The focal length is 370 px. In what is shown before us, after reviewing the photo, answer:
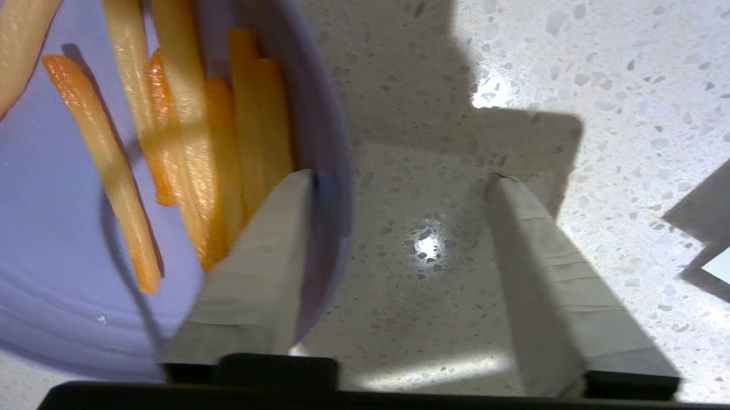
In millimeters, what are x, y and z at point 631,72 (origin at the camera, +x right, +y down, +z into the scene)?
(80, -41, 111)

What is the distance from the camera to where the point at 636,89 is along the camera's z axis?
11.3cm

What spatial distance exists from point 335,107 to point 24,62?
11.1cm

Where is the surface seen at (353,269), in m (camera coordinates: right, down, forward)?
(-0.006, 0.027, 0.160)

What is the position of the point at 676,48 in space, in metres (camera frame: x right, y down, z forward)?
(0.090, -0.046, 0.107)

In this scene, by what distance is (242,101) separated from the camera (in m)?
0.119

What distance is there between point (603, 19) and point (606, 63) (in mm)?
13

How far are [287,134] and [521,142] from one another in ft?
0.261

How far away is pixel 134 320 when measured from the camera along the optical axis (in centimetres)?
17.8

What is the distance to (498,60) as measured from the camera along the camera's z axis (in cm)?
11.5

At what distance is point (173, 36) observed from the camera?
116 millimetres

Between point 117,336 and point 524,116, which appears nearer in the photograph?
point 524,116

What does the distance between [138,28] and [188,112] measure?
0.100 feet

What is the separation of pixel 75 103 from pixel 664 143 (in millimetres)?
203

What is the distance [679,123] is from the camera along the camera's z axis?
11.5 cm

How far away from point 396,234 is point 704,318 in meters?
0.127

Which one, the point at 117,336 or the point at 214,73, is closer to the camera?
the point at 214,73

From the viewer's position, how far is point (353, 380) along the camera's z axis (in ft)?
0.629

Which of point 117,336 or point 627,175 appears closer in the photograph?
point 627,175

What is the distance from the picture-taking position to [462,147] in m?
0.129

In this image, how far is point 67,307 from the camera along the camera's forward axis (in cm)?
17.6
